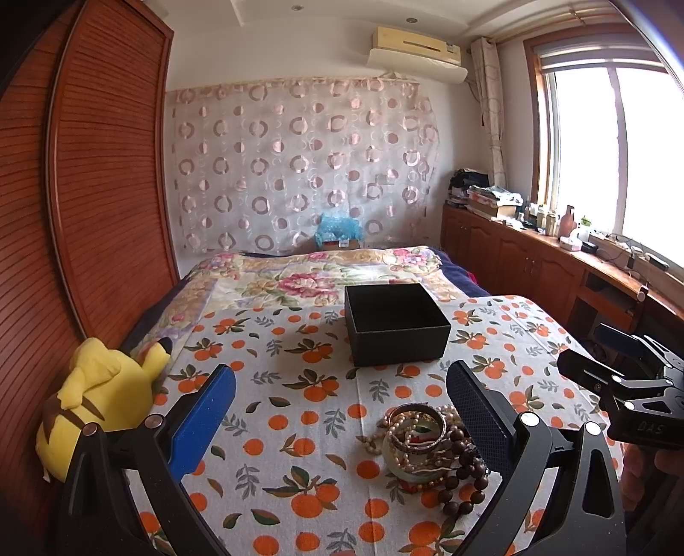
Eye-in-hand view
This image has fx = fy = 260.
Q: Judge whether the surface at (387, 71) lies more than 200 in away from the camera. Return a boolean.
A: false
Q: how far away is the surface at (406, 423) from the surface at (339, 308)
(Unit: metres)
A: 0.259 m
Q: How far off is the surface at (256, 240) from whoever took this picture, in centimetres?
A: 211.3 cm
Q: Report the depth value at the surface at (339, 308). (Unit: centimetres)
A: 46.4 cm
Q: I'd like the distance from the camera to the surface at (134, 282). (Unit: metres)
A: 0.813 m
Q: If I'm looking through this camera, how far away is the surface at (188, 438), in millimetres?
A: 65 mm
